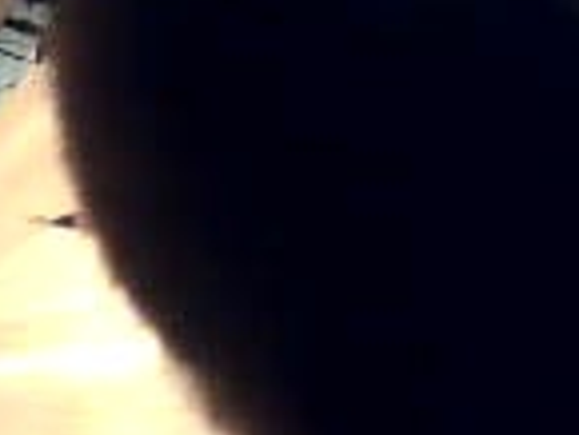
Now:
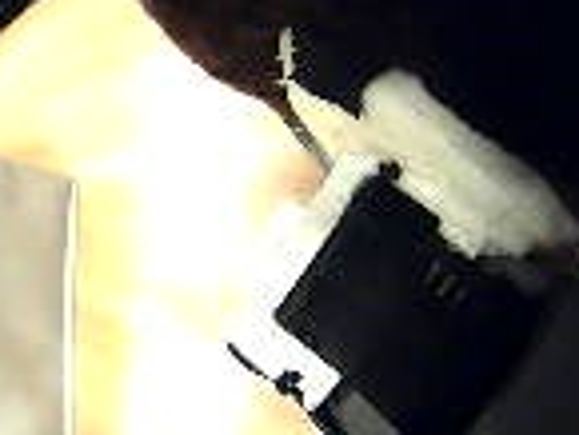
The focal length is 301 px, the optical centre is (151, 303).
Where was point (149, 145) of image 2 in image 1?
out of view
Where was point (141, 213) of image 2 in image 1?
out of view
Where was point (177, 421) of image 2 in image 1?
out of view
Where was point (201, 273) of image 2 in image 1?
out of view
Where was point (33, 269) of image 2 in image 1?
out of view
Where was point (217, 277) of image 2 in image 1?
out of view
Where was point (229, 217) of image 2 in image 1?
out of view
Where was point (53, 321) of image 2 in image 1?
out of view
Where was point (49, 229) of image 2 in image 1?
out of view
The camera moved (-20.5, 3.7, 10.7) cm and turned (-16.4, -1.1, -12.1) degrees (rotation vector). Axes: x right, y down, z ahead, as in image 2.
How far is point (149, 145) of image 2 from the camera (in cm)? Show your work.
Same point in image 1: out of view, so can't triangulate
Depth: about 18.8 cm
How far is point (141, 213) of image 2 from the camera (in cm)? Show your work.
Same point in image 1: out of view, so can't triangulate
Depth: about 19.6 cm
